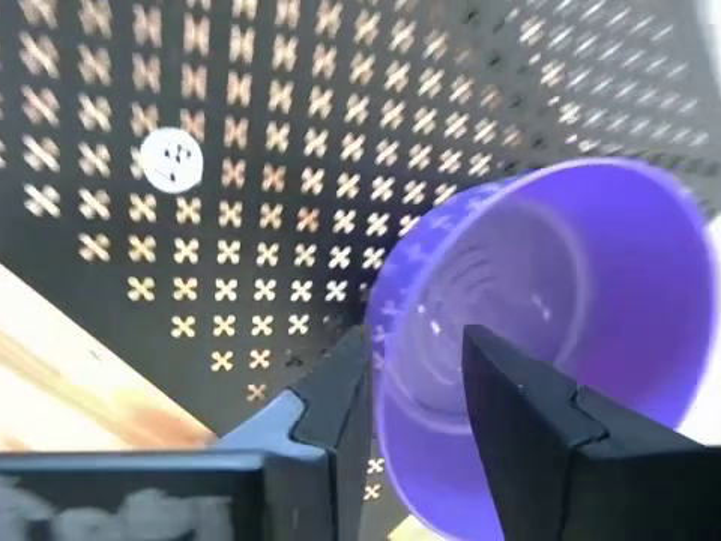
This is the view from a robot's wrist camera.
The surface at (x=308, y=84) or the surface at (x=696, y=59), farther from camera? the surface at (x=696, y=59)
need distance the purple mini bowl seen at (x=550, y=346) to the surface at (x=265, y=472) 7.1 in
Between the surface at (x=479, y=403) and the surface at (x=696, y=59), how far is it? 6.9 in
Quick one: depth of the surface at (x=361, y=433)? 3.3 in
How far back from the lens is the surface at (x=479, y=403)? 3.6 in
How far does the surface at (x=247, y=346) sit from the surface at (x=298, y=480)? 4.5 in
